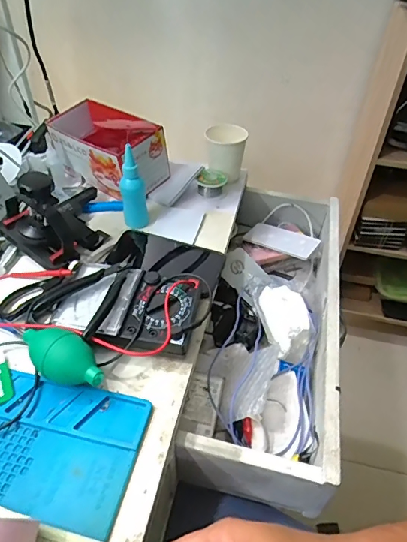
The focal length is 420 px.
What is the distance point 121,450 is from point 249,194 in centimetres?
50.7

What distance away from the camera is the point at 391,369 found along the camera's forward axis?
1305mm

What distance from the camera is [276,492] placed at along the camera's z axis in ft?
1.410

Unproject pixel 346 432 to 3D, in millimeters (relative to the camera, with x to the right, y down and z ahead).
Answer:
(386, 434, 1130)

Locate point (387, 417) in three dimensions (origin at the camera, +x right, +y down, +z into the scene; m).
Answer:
(0.515, 0.410, 1.175)

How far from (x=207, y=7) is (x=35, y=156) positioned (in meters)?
0.970

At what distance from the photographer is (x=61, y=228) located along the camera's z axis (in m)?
0.531

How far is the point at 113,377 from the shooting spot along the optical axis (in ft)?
1.439

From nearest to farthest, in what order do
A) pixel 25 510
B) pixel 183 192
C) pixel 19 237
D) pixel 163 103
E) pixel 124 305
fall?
pixel 25 510
pixel 124 305
pixel 19 237
pixel 183 192
pixel 163 103

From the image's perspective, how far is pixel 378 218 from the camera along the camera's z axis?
1.116 metres

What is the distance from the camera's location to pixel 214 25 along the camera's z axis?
138.2cm

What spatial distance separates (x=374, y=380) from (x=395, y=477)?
276mm

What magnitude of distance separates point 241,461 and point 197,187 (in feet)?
1.425

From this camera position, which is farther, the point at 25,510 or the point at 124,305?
the point at 124,305

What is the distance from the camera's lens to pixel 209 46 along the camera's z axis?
4.852ft

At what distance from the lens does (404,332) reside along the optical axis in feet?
4.385

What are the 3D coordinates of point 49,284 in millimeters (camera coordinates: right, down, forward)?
(-193, 16, 525)

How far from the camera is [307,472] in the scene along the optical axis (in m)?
0.399

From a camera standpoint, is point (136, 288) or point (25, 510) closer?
point (25, 510)

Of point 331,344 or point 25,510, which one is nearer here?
point 25,510

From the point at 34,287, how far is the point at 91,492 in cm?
26.6

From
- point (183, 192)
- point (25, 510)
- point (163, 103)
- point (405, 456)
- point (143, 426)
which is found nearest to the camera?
point (25, 510)

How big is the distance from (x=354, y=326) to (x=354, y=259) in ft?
0.887
